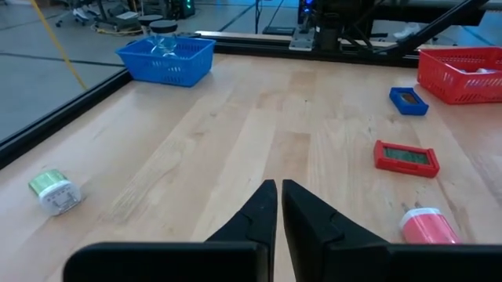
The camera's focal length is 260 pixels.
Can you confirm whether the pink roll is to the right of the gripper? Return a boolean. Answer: true
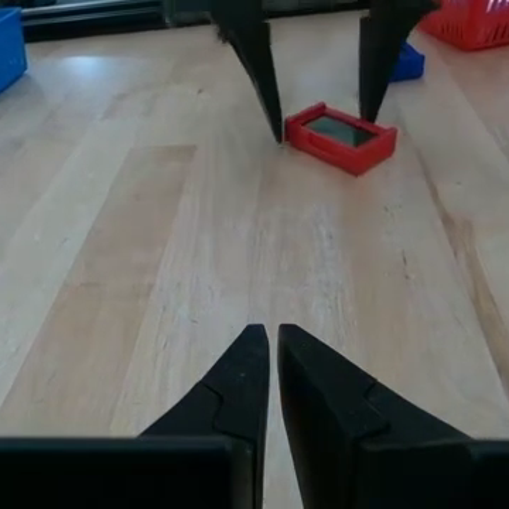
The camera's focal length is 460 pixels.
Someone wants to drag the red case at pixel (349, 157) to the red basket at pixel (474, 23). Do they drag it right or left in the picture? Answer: right
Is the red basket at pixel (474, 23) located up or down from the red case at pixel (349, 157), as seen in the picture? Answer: up
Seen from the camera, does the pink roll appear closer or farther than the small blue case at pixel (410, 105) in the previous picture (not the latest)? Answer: closer
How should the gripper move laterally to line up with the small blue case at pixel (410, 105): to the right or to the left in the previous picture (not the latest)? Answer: right
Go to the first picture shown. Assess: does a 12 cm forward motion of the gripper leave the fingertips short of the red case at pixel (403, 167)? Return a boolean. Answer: true
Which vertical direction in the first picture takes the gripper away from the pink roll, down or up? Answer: up
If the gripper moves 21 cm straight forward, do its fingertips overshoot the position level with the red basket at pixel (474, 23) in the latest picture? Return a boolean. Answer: false
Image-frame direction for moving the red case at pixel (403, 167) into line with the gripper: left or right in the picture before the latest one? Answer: left
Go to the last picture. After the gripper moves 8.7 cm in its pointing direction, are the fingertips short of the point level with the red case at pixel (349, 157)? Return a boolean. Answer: true
